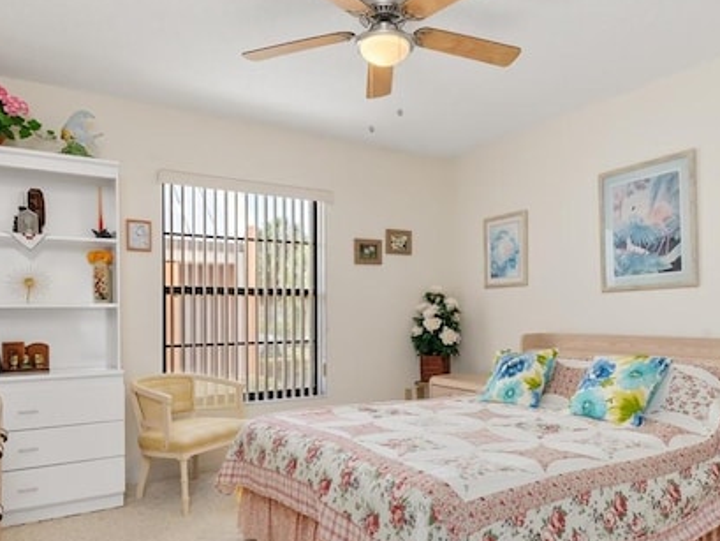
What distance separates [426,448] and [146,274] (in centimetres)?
264

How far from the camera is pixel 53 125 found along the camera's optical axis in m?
3.81

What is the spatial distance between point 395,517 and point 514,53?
1.95 meters

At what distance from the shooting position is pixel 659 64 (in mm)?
3324

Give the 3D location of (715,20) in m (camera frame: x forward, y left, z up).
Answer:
(2.81, -1.78, 1.24)

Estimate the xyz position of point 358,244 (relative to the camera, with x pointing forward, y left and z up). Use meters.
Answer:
(4.88, 0.01, 0.22)

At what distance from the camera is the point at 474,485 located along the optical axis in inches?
69.2

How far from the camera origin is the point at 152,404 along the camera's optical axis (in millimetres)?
3563

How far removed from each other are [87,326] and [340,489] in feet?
8.31

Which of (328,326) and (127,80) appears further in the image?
(328,326)

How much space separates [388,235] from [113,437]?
2707 millimetres

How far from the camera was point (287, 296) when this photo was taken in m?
4.61

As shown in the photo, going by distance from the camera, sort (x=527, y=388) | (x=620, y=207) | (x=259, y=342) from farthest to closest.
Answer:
(x=259, y=342) → (x=620, y=207) → (x=527, y=388)

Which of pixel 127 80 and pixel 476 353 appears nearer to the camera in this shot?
pixel 127 80

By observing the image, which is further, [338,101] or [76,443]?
[338,101]

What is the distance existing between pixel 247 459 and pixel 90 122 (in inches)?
98.1

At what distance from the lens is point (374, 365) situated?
4879 mm

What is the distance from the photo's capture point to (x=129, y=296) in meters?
3.97

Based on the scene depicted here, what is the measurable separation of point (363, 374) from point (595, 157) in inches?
98.6

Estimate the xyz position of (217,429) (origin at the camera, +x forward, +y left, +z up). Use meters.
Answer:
(3.54, 0.89, -1.00)

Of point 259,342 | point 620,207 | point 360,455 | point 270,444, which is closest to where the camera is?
point 360,455

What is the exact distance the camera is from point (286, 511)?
2.53m

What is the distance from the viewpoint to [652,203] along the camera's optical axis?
3545 millimetres
